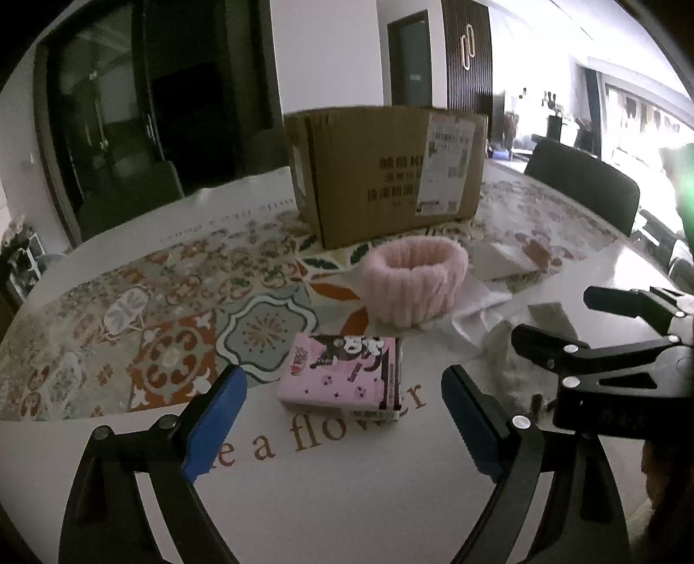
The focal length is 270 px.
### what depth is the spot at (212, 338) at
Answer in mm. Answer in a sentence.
From where the picture was taken, the spot at (212, 338) is about 211 mm away.

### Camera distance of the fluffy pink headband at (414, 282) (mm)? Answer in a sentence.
Relative to the camera, the fluffy pink headband at (414, 282) sits at a depth of 174 mm.

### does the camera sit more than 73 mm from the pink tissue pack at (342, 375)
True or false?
true

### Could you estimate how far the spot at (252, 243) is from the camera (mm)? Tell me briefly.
The spot at (252, 243) sits 331 mm from the camera.

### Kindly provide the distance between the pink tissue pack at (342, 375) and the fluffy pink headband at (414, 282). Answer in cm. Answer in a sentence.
The distance from the pink tissue pack at (342, 375) to the fluffy pink headband at (414, 282) is 7.7 cm.

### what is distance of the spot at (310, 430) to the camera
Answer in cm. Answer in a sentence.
The range from the camera to the spot at (310, 430) is 15.0 cm.

